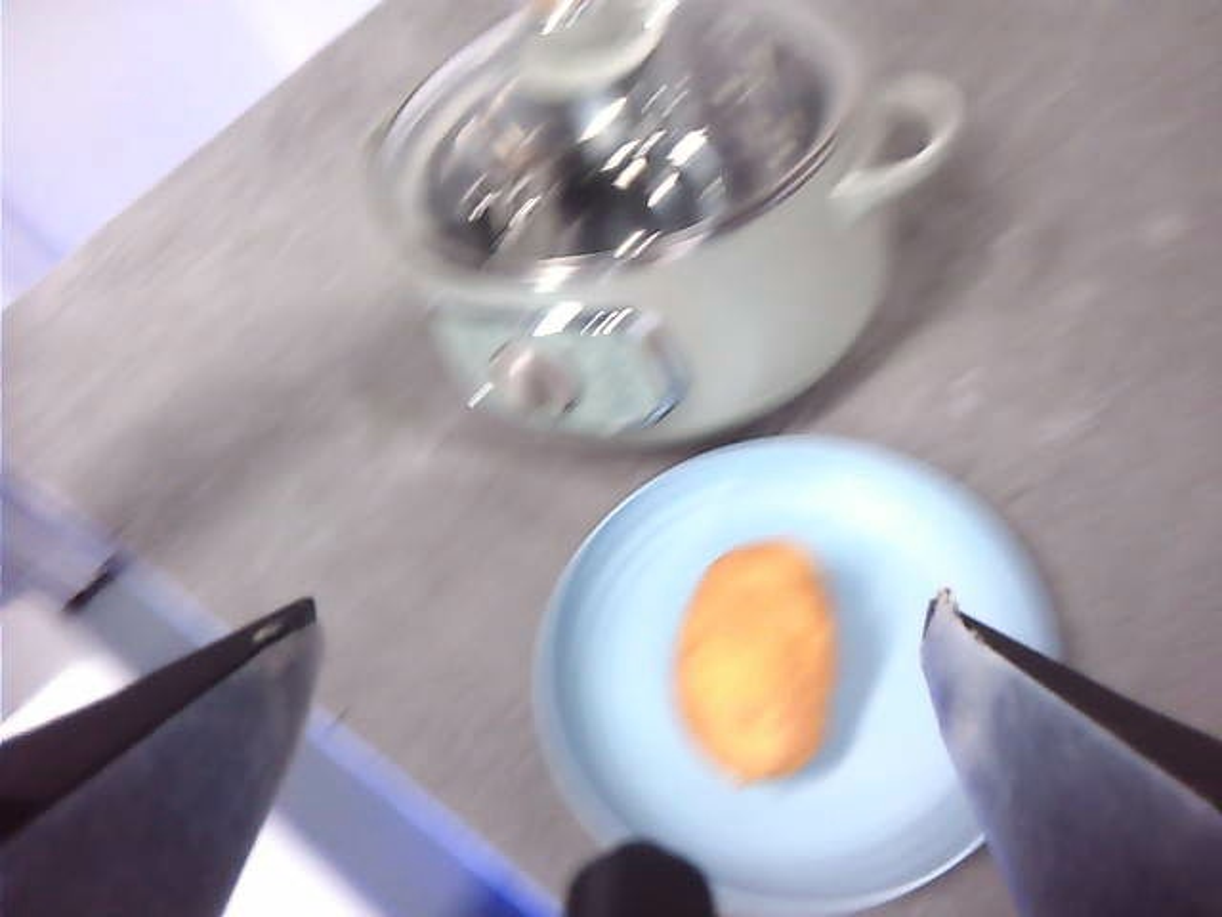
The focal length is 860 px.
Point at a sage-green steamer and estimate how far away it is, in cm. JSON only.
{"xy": [764, 325], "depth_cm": 37.6}
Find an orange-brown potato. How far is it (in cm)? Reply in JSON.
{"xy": [758, 656], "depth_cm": 30.9}
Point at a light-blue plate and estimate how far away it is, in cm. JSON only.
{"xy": [631, 595], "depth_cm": 39.8}
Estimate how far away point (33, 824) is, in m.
0.059
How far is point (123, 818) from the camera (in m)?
0.055
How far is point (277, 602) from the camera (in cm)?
46.1
